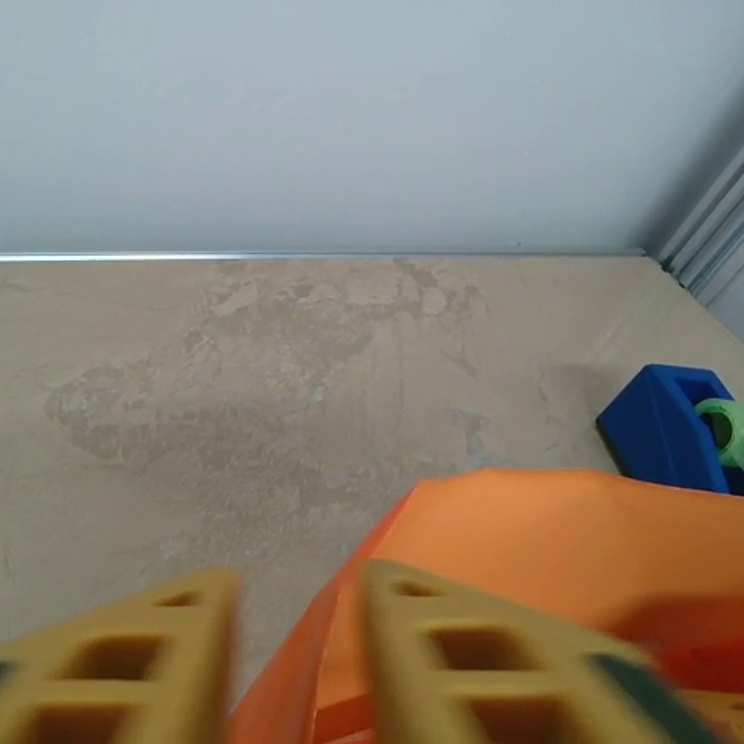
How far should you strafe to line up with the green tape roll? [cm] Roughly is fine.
28 centimeters to the right, more or less.

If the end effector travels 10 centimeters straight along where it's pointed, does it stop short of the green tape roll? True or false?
True

